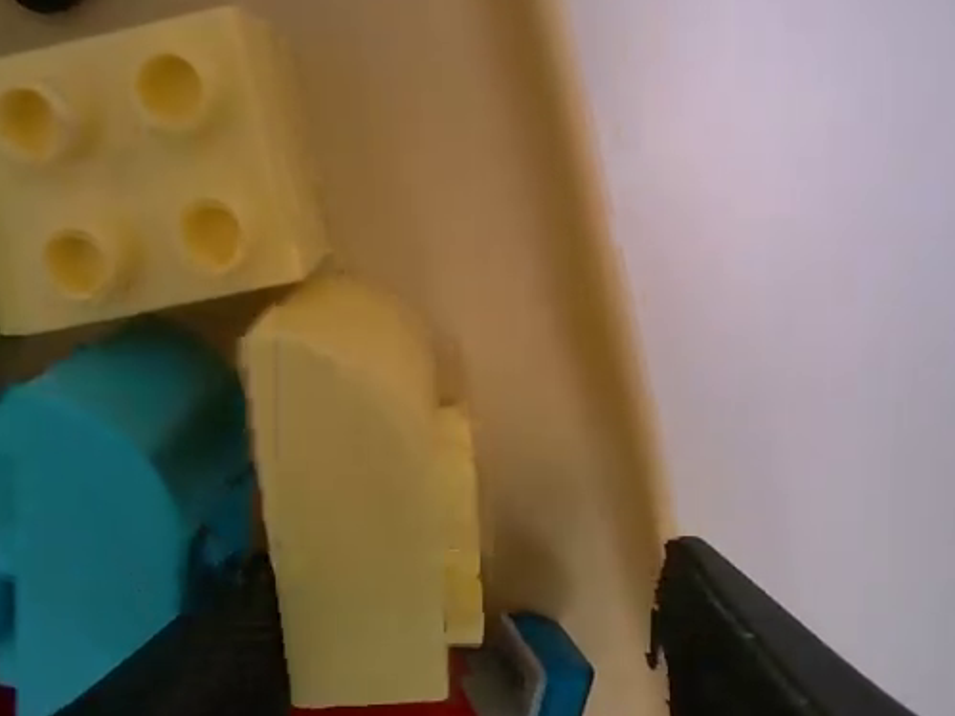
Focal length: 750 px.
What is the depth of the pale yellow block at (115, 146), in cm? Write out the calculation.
Physical size ~ 3.2 cm
Endpoints: (92, 38), (151, 309)
Apparent size = sqrt((151 - 92)**2 + (309 - 38)**2) = 277 px
Depth = focal length * physical size / apparent size = 750 * 3.2 / 277 = 8.7 cm
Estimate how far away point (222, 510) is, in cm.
9.6
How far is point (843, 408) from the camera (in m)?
0.119
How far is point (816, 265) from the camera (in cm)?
11.3
